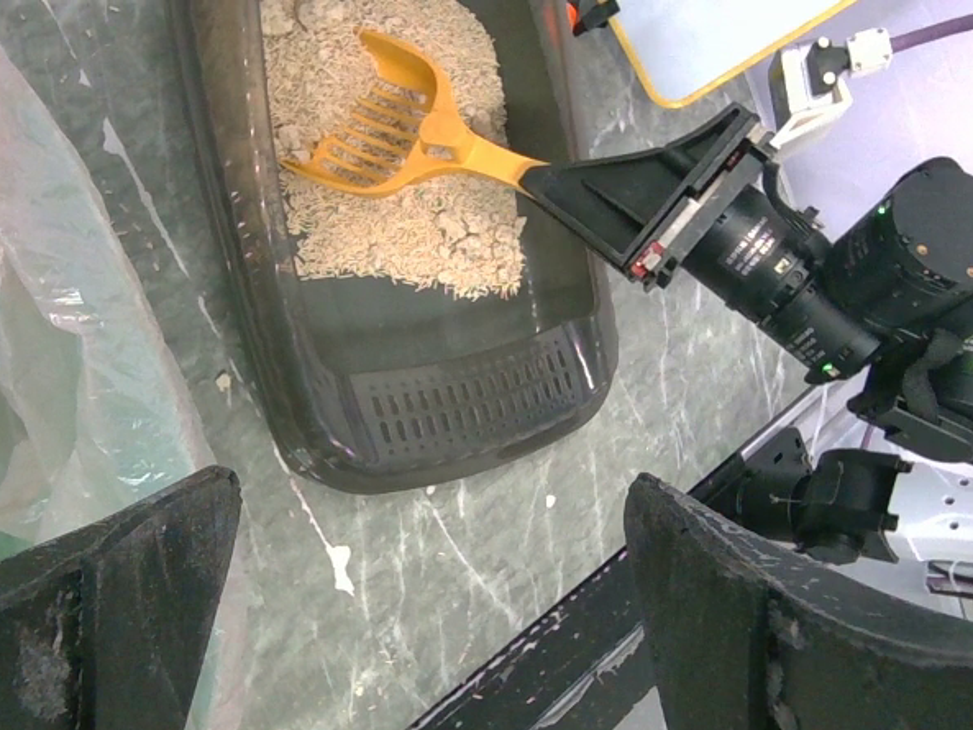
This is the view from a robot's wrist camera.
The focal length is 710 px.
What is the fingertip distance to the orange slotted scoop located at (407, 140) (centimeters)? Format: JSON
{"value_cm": 35.9}
